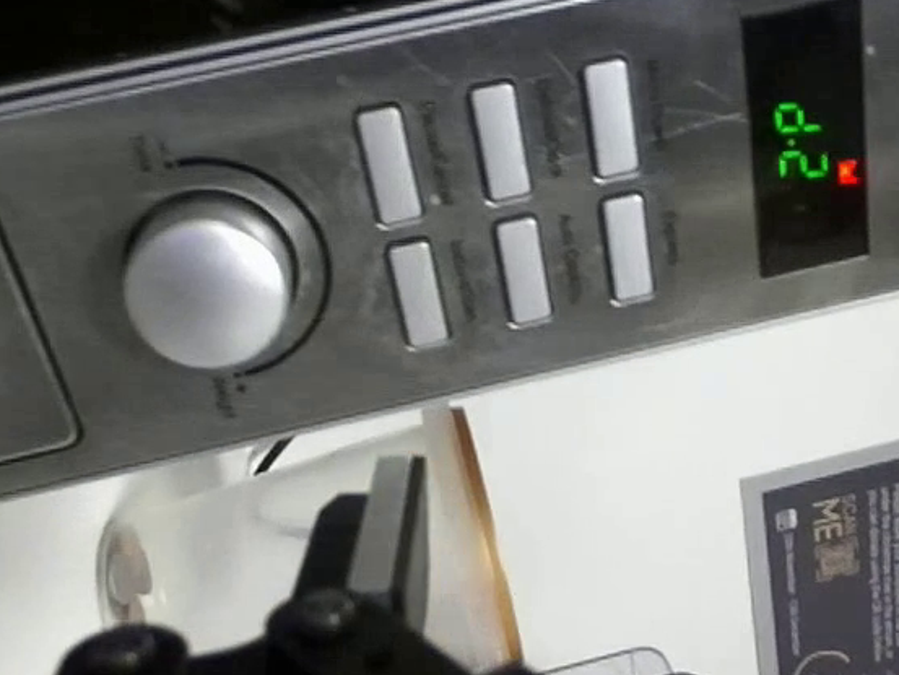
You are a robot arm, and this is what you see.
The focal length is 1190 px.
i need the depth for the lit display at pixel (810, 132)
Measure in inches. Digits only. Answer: 9.4
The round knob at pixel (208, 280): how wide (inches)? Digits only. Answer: 1.2
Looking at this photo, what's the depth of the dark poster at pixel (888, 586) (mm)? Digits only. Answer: 954
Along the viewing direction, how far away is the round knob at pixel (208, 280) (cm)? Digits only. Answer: 22.0
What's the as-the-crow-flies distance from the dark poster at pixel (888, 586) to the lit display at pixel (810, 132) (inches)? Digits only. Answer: 31.0
